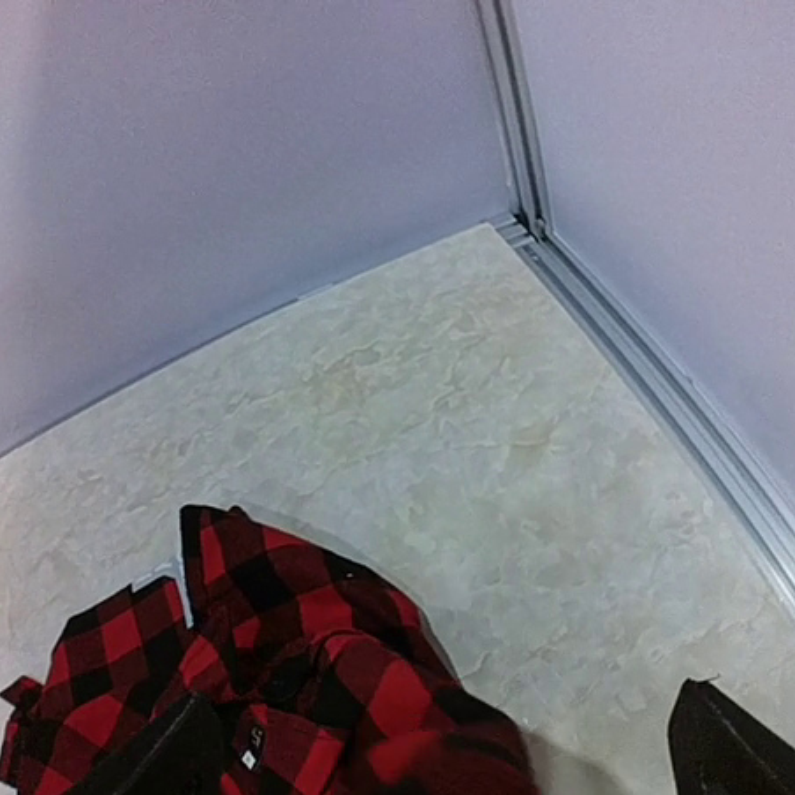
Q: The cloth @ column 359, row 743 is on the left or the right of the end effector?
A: The cloth @ column 359, row 743 is positioned to the gripper's left.
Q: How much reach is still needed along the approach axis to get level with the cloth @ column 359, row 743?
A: The along-axis distance from the fingertips to the cloth @ column 359, row 743 works out to 4.7 in.
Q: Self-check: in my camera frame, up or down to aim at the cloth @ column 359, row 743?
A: Per the wrist feed, pointing the jaws at the cloth @ column 359, row 743 needs a move down.
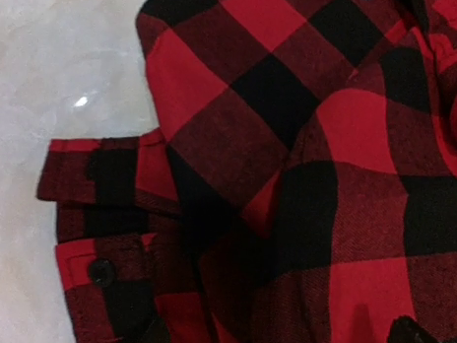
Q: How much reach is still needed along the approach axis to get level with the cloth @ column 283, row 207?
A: The along-axis distance from the fingertips to the cloth @ column 283, row 207 works out to 1.6 in.
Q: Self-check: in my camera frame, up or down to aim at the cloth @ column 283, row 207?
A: Per the wrist feed, pointing the jaws at the cloth @ column 283, row 207 needs a move up.
